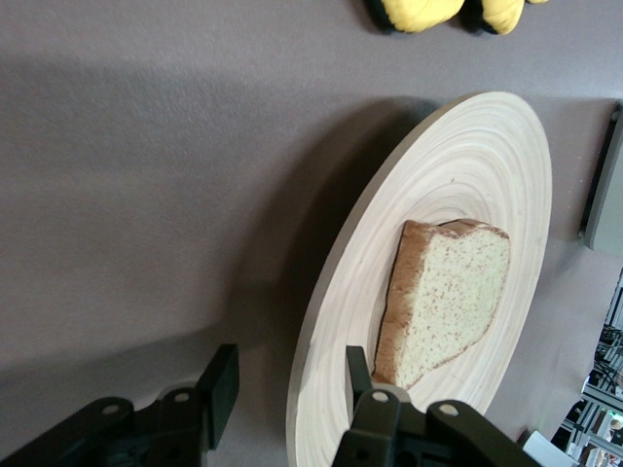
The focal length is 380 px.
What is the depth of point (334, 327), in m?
0.183
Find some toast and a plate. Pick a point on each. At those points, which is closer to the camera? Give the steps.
Toast: at (447, 297), depth ≈ 25.6 cm
Plate: at (437, 164), depth ≈ 21.3 cm
Comparison: 21.3 < 25.6
Closer to the camera: plate
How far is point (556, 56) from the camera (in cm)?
36.8
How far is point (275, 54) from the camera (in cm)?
15.9
